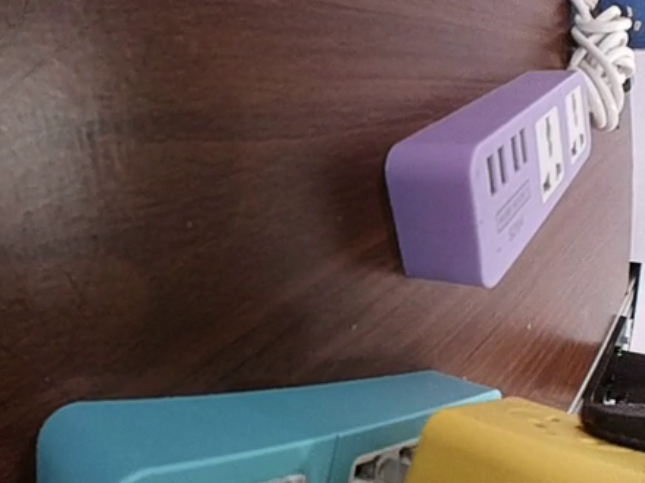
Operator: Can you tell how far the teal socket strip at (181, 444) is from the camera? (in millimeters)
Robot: 83 mm
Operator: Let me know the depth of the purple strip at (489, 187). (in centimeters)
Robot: 14.8 cm
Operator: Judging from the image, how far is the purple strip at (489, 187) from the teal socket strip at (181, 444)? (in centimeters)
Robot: 11.5 cm
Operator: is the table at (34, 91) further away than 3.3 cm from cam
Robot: yes
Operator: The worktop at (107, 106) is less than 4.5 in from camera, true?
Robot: yes
